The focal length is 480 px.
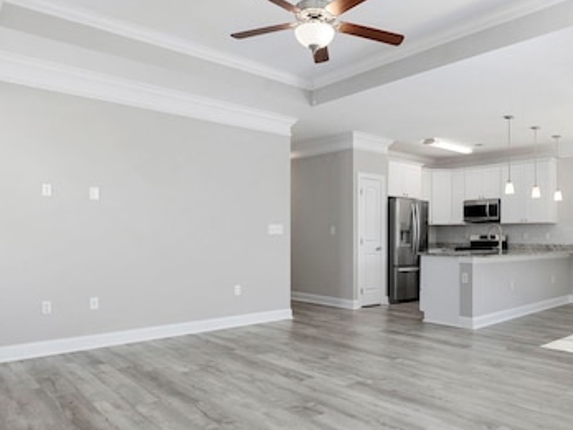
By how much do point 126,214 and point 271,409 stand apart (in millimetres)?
3034

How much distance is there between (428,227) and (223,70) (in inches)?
219

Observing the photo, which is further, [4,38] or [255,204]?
[255,204]

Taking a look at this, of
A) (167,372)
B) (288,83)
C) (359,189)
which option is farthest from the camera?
(359,189)

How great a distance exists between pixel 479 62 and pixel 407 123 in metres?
2.40

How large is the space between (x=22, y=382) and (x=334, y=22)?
11.7 ft

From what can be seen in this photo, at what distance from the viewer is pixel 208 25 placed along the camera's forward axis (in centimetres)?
449

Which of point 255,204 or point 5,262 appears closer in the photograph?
point 5,262

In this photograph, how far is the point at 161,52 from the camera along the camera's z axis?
4914 millimetres

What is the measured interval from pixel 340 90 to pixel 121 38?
2.28m

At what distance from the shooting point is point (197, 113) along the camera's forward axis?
5.95m

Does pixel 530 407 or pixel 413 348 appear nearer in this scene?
pixel 530 407

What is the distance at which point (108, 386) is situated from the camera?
3799 millimetres

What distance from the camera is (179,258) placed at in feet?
18.9

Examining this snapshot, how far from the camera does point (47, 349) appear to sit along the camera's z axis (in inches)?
191

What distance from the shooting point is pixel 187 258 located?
5.81 m

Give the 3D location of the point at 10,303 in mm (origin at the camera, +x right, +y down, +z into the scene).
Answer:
(-2449, 814, 4719)

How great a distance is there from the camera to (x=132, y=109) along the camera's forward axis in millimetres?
5504

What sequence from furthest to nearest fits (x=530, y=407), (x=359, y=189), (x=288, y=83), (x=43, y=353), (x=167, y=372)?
(x=359, y=189)
(x=288, y=83)
(x=43, y=353)
(x=167, y=372)
(x=530, y=407)

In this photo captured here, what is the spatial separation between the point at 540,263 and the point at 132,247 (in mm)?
5790

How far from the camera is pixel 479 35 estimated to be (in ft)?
13.3

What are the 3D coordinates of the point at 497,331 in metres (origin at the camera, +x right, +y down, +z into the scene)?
(2.52, 1.39, 5.38)

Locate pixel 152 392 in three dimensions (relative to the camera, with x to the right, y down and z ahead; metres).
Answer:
(-0.94, 1.29, 3.59)
